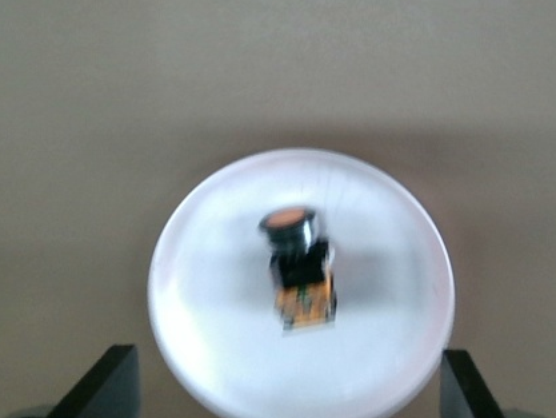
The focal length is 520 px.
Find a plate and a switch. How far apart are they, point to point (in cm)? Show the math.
Plate: pixel (207, 357), depth ≈ 33.6 cm
Switch: pixel (299, 271), depth ≈ 29.8 cm
Difference in the image plane ≈ 8.9 cm
Depth difference = 33.6 - 29.8 = 3.8 cm
Total distance = √(difference in the image plane² + depth difference²) = √(8.9² + 3.8²) = 9.7 cm
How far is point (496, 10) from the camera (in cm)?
29.7
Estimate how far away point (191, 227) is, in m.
0.319
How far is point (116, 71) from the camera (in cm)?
31.0
